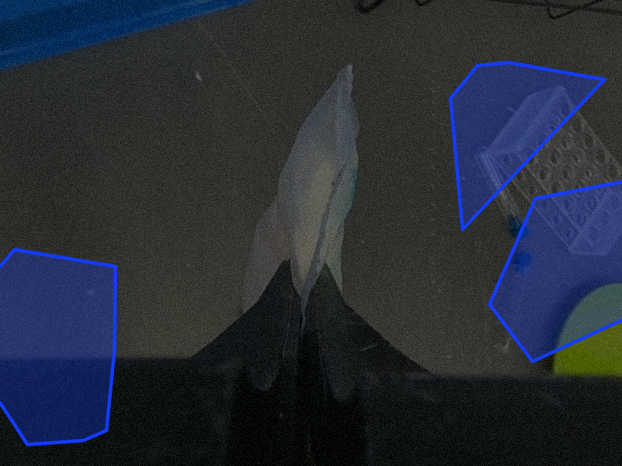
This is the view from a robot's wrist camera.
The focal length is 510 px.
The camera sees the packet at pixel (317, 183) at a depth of 5 inches.
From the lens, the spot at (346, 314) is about 4 inches away.
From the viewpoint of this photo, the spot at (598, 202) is 18 inches away.
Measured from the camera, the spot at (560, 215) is 18 inches away.
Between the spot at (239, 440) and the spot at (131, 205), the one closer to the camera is the spot at (239, 440).
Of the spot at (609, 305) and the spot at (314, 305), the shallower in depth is the spot at (314, 305).
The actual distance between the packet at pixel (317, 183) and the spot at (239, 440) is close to 4 inches.
